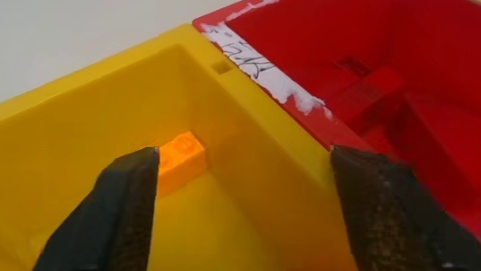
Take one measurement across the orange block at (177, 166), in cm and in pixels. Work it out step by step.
Real size ≈ 2.4 cm
Edges: (163, 144), (188, 182)
Size in pixels = √((188 − 163)² + (182 − 144)²) = 45 px
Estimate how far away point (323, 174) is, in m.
0.106
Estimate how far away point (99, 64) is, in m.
0.141
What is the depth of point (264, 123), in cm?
11.9
